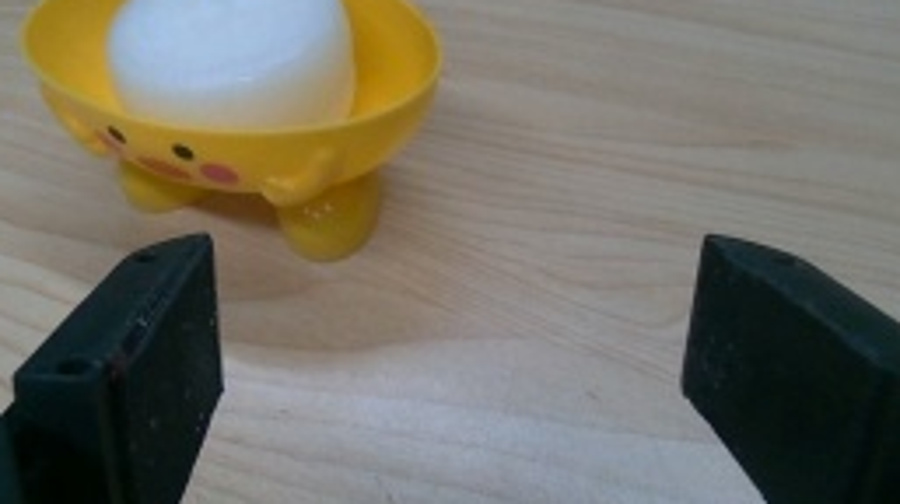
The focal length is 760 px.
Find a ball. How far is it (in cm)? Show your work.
Position in the image: (232, 36)
Endpoints: (106, 42), (351, 42)
Size in pixels = 351 - 106 = 245 px
True size ≈ 6.4 cm
Depth = focal length × true size / size in pixels = 760 × 6.4 / 245 = 19.9 cm
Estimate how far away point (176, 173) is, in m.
0.20
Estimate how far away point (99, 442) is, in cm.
6.9
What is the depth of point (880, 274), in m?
0.20
